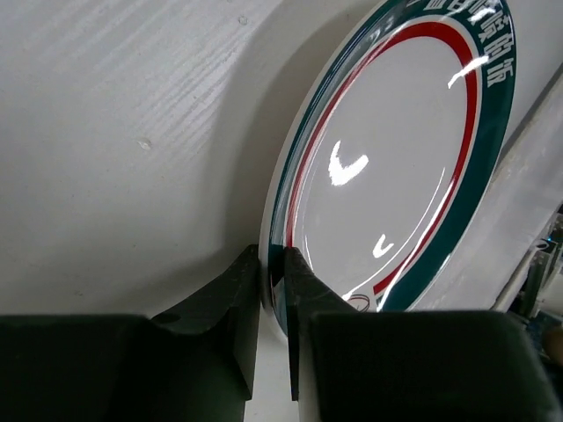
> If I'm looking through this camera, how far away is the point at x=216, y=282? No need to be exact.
10 cm
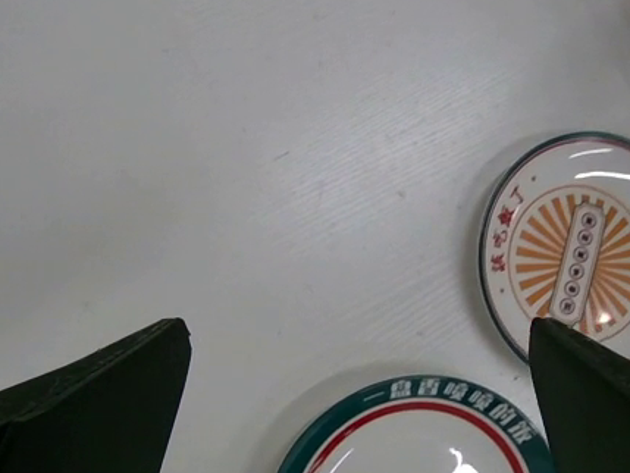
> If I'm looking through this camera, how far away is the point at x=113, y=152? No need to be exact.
37 cm
